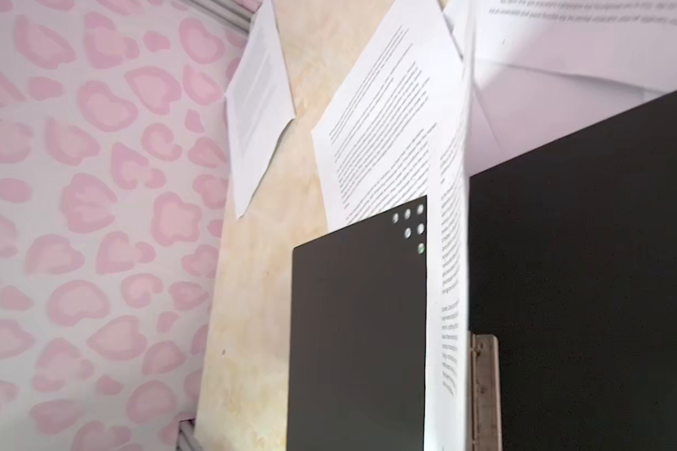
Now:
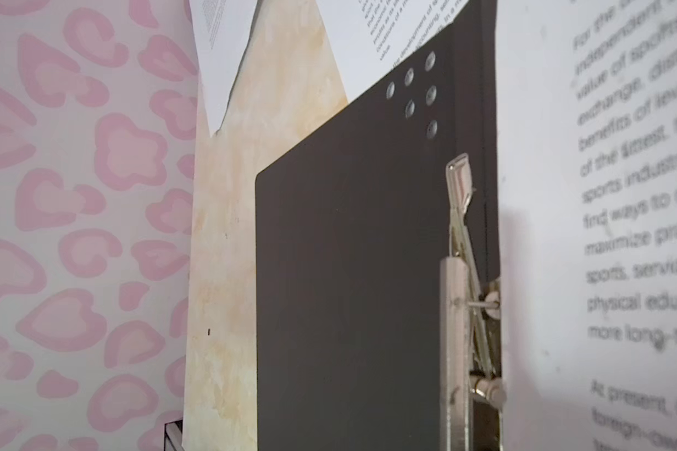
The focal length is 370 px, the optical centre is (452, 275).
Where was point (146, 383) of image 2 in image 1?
[169, 388]
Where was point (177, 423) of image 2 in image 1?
[189, 420]
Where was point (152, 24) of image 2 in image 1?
[199, 130]
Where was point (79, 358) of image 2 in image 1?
[126, 366]
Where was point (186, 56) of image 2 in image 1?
[220, 150]
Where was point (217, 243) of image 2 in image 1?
[235, 291]
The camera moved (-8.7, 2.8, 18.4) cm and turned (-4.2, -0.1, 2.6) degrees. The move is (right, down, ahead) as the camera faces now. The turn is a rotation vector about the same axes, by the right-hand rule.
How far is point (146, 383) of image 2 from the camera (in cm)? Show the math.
In image 1: (169, 388)
Lens distortion: small
Corrected for the turn = (169, 388) rotated by (4.2, 0.1, -2.6) degrees = (180, 371)
Disparity in x = 180 − 146 = 34 px
Pixels from centre = 180 − 452 = -272 px
Depth = (focal length × move right − pixels from centre × move ahead) ÷ disparity = (370 × (-8.7) − (-272) × 18.4) ÷ 34 = (-3219 − (-5004.8)) ÷ 34 = 1785.8 ÷ 34 = 52.5 cm
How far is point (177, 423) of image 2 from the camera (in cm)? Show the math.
In image 1: (189, 420)
Lens distortion: small, but non-square pixels can throw off triangulation
Depth by eye ≈ 53.7 cm
